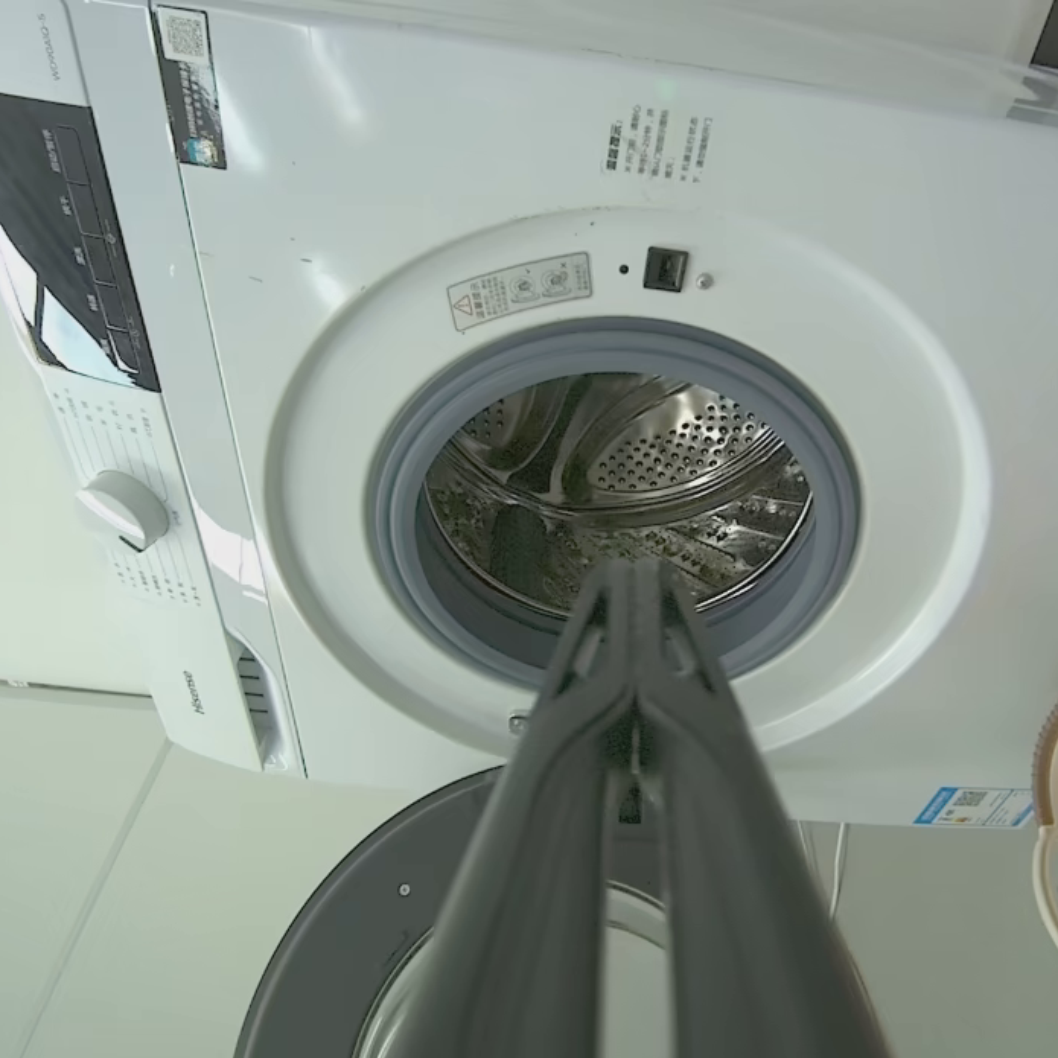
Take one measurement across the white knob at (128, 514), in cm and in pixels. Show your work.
Physical size ≈ 5.4 cm
Edge pixels: (96, 476), (153, 543)
Apparent size = √((153 - 96)² + (543 - 476)²) = 88 px
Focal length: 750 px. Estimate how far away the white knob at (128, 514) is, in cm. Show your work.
Depth = focal length × physical size / apparent size = 750 × 5.4 / 88 = 46.0 cm
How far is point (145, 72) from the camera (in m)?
0.337
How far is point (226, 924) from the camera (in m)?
1.205
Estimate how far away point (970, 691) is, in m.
0.613
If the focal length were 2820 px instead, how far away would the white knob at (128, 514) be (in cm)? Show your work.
Depth = focal length × physical size / apparent size = 2820 × 5.4 / 88 = 173.0 cm
